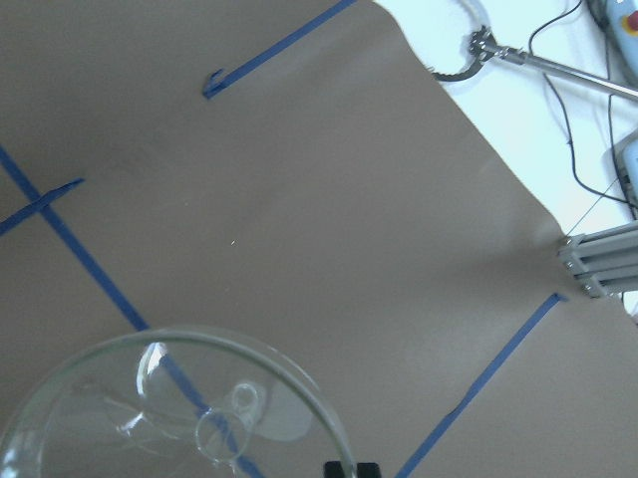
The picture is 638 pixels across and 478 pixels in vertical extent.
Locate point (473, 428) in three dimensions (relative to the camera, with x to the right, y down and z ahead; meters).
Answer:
(0.150, 0.184, 0.451)

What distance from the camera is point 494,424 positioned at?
458mm

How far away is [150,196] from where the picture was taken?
421 mm

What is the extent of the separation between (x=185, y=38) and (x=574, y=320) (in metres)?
0.503

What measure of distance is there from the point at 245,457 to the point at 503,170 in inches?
15.55

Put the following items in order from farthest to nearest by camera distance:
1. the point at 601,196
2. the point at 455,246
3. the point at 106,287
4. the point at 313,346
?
the point at 601,196
the point at 455,246
the point at 313,346
the point at 106,287

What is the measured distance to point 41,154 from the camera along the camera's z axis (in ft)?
1.334

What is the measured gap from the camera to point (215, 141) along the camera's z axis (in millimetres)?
446

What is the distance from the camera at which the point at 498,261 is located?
49.3 cm

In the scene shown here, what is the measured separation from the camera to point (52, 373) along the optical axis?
1.210 feet

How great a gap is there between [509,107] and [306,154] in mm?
368

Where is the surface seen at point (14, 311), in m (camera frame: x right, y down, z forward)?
(-0.249, 0.058, 0.378)

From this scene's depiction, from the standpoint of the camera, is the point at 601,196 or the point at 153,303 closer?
the point at 153,303

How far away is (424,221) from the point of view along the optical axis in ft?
1.581

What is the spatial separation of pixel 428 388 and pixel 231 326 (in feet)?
0.651

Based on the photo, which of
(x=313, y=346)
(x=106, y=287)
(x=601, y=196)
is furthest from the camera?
(x=601, y=196)

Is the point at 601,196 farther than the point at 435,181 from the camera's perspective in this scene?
Yes

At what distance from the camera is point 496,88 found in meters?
0.669

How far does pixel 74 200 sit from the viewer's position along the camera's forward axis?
0.405 meters

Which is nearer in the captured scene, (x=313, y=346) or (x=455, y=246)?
(x=313, y=346)

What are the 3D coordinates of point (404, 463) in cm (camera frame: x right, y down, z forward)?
(7.9, 20.7, 42.9)

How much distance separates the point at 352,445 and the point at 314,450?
3.6cm

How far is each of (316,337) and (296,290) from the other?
0.047 metres
